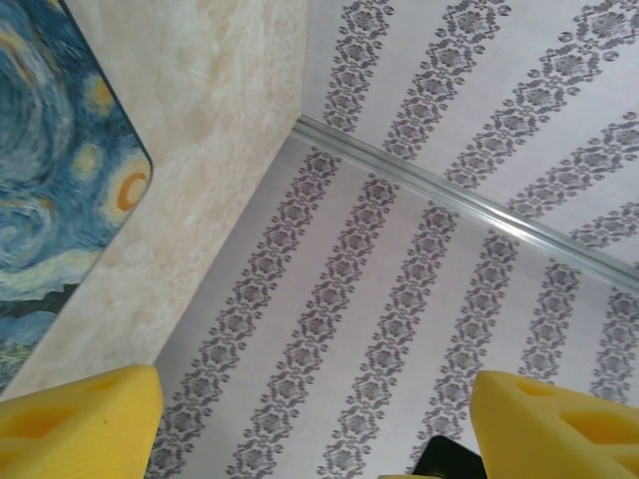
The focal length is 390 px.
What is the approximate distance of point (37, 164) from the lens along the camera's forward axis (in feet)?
0.404

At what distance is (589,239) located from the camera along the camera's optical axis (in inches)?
29.64

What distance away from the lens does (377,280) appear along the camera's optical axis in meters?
0.746

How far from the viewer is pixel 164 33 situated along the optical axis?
0.270m

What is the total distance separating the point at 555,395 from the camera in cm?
7.5

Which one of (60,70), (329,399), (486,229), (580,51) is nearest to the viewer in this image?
(60,70)

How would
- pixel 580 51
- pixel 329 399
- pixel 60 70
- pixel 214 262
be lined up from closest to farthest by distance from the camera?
1. pixel 60 70
2. pixel 580 51
3. pixel 329 399
4. pixel 214 262

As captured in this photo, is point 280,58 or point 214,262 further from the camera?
point 214,262

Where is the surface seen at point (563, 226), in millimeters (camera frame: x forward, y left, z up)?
(751, -484, 32)

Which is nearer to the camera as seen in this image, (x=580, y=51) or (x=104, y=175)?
(x=104, y=175)

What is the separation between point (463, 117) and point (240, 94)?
381 mm

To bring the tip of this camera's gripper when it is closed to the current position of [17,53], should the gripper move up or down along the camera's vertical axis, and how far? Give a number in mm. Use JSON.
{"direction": "up", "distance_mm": 83}

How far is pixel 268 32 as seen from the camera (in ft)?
1.421

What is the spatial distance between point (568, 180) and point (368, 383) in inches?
19.00

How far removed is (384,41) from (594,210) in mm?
467

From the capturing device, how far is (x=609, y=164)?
58.6 cm

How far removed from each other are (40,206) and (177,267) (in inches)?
15.09

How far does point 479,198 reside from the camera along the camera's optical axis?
30.94 inches

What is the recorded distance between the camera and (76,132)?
132 millimetres

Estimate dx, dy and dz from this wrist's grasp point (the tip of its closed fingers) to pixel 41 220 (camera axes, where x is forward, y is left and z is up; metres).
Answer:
(0.042, 0.095, 0.042)

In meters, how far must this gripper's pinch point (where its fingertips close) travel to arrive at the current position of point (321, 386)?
0.621

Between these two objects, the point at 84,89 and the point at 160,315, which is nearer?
the point at 84,89

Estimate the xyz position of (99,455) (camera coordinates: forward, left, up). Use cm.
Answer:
(6.9, 3.8, -3.8)

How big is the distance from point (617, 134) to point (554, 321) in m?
0.371

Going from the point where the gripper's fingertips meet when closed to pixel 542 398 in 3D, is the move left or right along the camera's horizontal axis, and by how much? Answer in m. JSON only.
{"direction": "right", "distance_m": 0.043}

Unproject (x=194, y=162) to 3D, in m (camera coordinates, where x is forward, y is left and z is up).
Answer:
(0.409, 0.124, 0.084)

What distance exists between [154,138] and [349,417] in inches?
21.66
